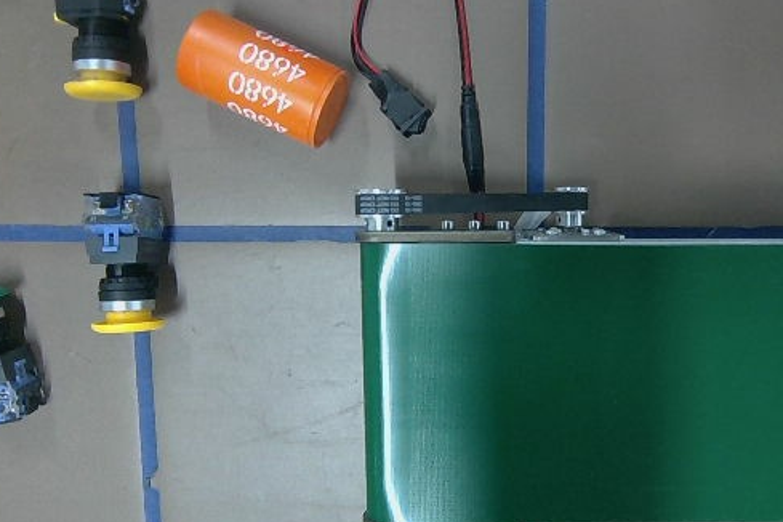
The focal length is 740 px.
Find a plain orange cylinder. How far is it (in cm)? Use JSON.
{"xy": [229, 63], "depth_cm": 38.6}
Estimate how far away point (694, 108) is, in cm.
43.3
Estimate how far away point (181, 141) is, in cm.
43.5
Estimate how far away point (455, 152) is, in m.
0.436
